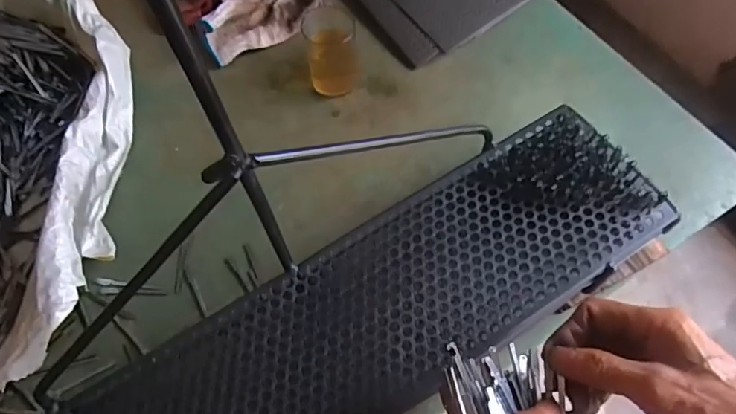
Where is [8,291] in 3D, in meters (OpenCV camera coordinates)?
(-0.353, 0.084, 0.489)

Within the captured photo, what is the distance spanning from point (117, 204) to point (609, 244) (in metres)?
0.484

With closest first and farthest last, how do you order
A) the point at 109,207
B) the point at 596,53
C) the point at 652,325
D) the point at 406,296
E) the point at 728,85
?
the point at 652,325
the point at 406,296
the point at 109,207
the point at 596,53
the point at 728,85

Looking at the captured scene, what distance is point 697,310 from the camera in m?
1.118

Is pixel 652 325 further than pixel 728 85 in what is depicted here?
No

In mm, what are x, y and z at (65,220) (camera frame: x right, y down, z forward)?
(-281, 13, 466)

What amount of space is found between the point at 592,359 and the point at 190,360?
298mm

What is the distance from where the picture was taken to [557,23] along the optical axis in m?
0.639

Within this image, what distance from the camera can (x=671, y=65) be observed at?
1.538 metres

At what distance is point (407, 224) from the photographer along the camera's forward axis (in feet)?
1.450

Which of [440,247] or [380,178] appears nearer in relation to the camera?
[440,247]

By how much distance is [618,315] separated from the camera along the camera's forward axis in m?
0.320

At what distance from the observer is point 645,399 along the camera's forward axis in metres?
0.281

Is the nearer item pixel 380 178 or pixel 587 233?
pixel 587 233

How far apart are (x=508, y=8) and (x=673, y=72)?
116.4cm

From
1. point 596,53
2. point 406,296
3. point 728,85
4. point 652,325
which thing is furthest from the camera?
point 728,85

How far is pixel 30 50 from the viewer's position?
58.8 centimetres

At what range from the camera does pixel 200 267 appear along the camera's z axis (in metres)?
0.504

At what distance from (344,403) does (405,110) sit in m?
0.343

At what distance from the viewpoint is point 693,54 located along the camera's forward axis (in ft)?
4.743

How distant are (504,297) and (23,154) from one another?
0.528 m

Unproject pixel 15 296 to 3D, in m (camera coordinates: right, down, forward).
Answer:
(-0.344, 0.088, 0.486)

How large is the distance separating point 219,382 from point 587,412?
0.266m
